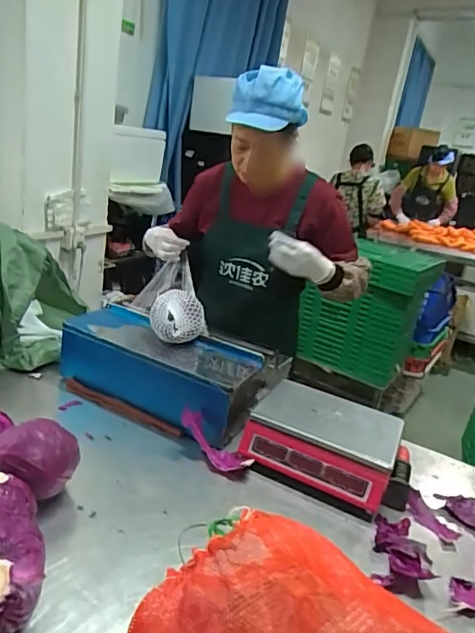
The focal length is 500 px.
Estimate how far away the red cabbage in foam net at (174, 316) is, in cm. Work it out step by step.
Edges: (149, 316), (204, 316)
Physical size ≈ 13.5 cm
Size in the image = 204 - 149 = 55 px
Depth = focal length × physical size / size in the image = 500 × 13.5 / 55 = 122.7 cm
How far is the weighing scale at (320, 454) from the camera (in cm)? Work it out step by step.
Edges: (249, 415), (392, 469)
Physical size ≈ 34.1 cm
Size in the image = √((392 - 249)² + (469 - 415)²) = 153 px
Depth = focal length × physical size / size in the image = 500 × 34.1 / 153 = 111.4 cm
